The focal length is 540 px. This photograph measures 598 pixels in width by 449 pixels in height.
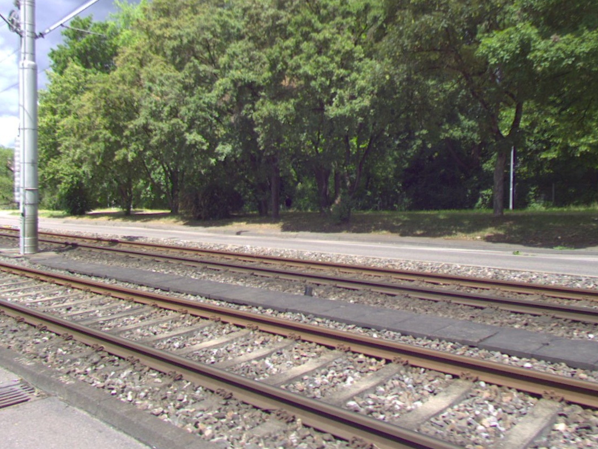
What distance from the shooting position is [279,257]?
11.6m

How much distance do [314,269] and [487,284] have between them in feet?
11.7

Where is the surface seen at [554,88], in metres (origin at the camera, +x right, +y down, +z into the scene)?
(7.06, -3.66, 14.83)

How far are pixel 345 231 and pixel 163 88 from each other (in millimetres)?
10103

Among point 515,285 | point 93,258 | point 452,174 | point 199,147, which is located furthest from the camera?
point 452,174

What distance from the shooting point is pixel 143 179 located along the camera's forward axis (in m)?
34.8

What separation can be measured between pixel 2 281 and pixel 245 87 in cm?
1356

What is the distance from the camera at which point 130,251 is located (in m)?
15.2

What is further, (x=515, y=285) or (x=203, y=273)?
(x=203, y=273)

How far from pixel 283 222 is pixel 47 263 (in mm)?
12505

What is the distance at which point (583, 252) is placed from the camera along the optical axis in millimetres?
13126

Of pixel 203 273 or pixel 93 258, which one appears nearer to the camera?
pixel 203 273

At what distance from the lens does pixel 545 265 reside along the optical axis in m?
10.7

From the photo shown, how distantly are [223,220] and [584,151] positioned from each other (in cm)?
1828

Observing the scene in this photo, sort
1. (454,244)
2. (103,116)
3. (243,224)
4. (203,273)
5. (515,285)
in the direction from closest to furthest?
1. (515,285)
2. (203,273)
3. (454,244)
4. (243,224)
5. (103,116)

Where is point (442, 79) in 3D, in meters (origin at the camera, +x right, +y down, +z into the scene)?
(4.96, -4.83, 18.44)

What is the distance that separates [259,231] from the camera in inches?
860

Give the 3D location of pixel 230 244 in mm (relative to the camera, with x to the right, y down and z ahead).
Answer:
(-2081, 579, 16621)

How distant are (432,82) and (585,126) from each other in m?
5.95

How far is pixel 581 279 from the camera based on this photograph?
27.1 ft

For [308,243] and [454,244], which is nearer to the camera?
[454,244]

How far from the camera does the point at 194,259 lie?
11.2 m

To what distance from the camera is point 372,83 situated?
15.9 metres
